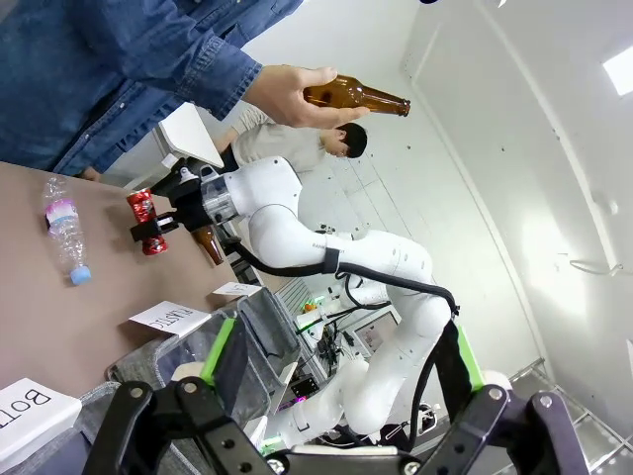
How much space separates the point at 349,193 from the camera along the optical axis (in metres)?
3.556

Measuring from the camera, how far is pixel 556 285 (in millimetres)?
2485

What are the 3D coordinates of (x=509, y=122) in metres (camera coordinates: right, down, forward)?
(1.364, -0.850, 2.181)

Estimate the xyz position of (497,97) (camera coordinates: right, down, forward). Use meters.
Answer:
(1.273, -1.024, 2.167)

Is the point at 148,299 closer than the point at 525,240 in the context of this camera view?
Yes

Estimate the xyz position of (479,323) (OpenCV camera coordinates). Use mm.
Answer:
(1649, 813, 3323)

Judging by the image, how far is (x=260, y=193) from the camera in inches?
24.04

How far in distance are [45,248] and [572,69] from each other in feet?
6.964

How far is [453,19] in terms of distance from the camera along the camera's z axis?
82.05 inches

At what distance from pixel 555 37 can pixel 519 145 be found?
3.242ft

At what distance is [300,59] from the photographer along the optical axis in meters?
2.560

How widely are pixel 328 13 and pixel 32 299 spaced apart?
2.458 meters

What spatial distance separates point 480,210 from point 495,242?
0.363m

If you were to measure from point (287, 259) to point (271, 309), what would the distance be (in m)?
0.485

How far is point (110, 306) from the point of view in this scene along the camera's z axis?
1.683ft

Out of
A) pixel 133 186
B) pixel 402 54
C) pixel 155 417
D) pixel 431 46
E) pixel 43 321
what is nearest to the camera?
pixel 155 417

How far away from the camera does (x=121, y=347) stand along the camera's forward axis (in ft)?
1.602

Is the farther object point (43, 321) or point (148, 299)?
point (148, 299)

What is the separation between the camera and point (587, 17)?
1042 mm

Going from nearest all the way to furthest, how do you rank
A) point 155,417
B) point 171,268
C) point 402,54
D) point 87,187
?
point 155,417 < point 87,187 < point 171,268 < point 402,54

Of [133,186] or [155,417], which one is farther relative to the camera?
[133,186]

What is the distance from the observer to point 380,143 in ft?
11.497

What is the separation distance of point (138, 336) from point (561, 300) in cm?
304.1
